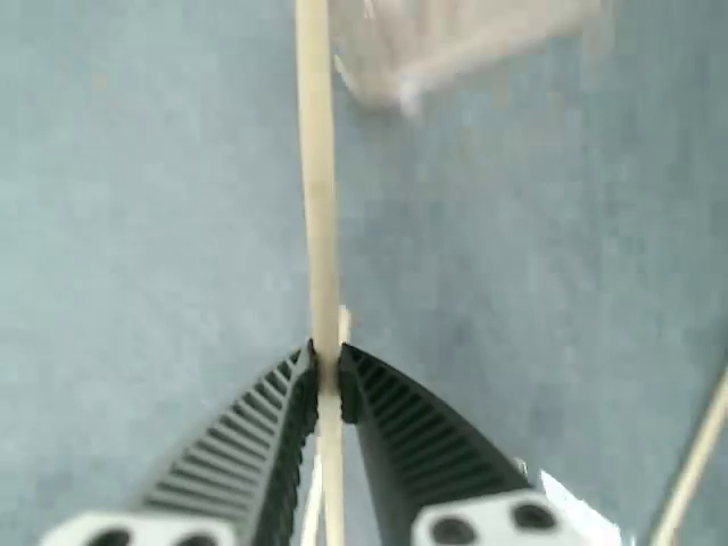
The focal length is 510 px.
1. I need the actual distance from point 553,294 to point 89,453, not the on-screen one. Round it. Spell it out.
Twenty-nine centimetres.
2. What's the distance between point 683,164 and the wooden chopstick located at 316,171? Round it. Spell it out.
Twenty-three centimetres.
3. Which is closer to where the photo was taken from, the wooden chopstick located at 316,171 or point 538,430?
The wooden chopstick located at 316,171.
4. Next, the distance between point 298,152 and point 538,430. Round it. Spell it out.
Twenty centimetres.
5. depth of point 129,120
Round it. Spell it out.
Thirty centimetres.
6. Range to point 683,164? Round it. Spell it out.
Twenty-five centimetres.
